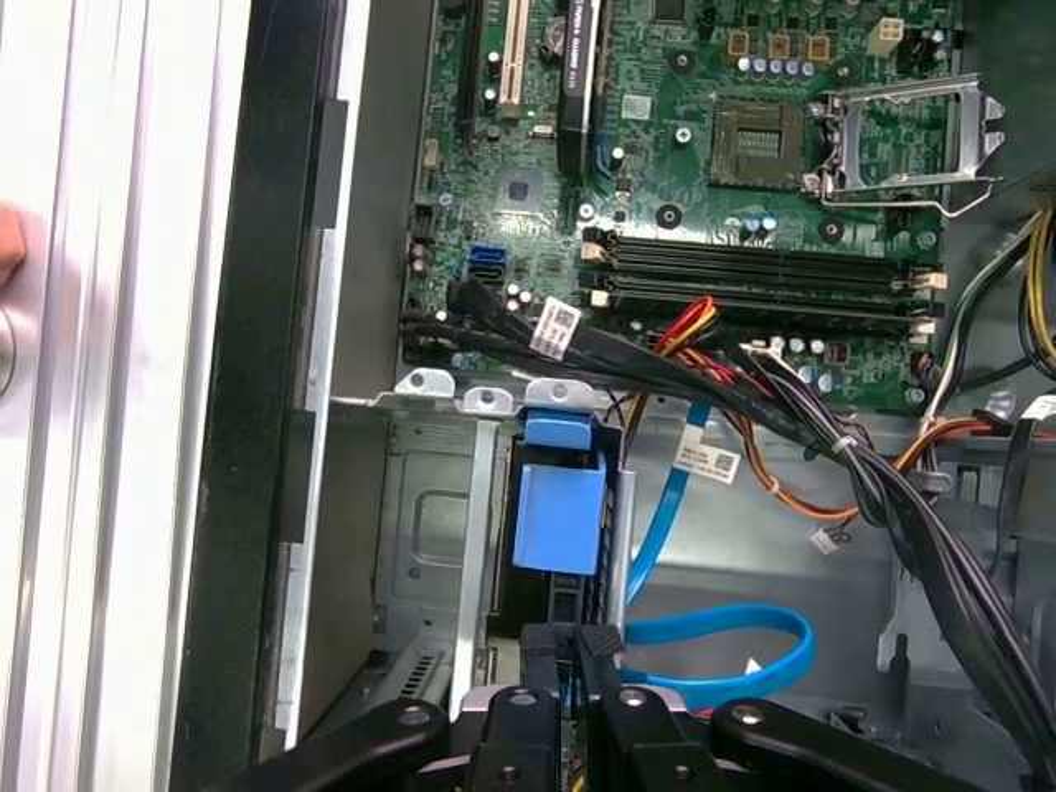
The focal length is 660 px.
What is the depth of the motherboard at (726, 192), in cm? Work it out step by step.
True size ≈ 23.5 cm
Edges: (418, 172), (938, 206)
Size in the image = √((938 - 418)² + (206 - 172)²) = 521 px
Depth = focal length · true size / size in the image = 660 · 23.5 / 521 = 29.8 cm
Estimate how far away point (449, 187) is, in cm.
31.2
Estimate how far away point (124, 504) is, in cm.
33.6
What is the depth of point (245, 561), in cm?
15.1
